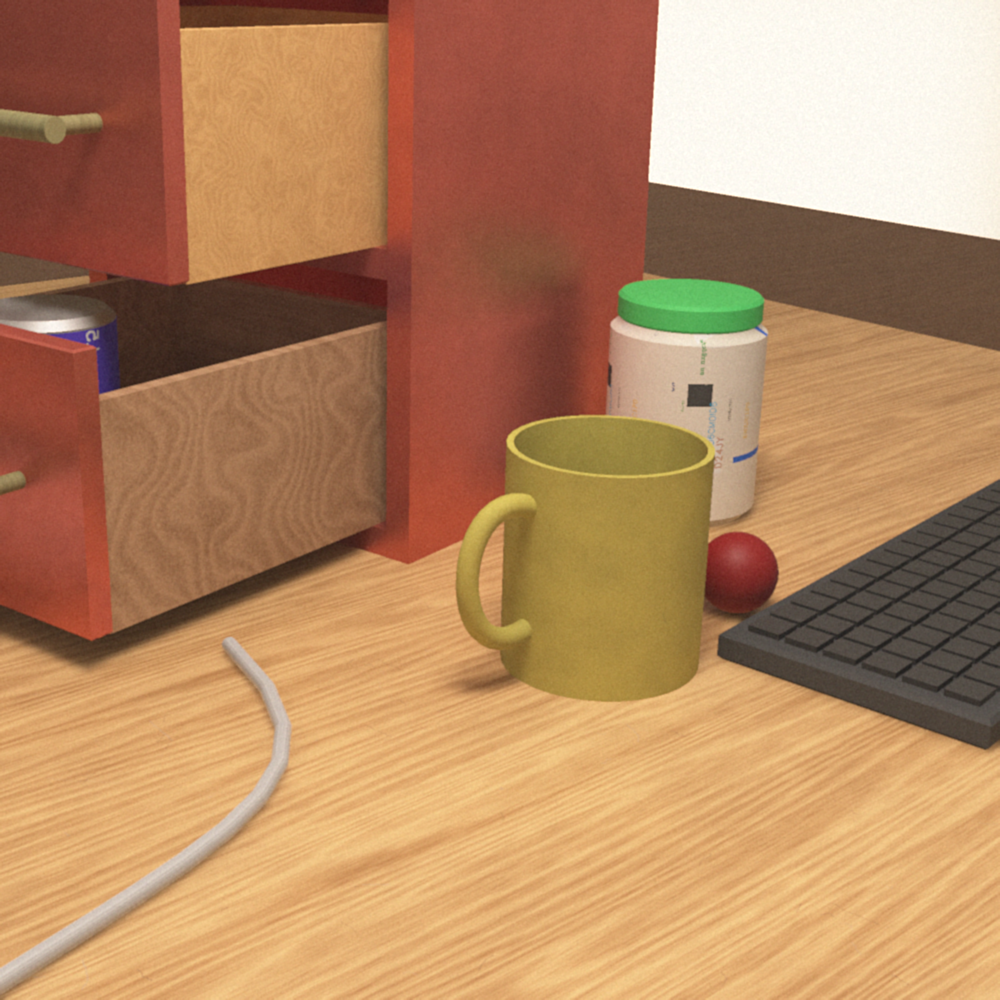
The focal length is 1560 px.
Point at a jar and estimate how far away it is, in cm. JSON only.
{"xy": [695, 372], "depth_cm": 84.1}
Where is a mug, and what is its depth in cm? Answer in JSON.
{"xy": [596, 557], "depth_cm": 64.9}
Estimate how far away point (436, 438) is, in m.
0.809
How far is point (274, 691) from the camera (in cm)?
65.6
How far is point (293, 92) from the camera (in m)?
0.705
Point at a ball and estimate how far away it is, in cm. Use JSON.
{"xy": [740, 572], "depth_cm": 74.2}
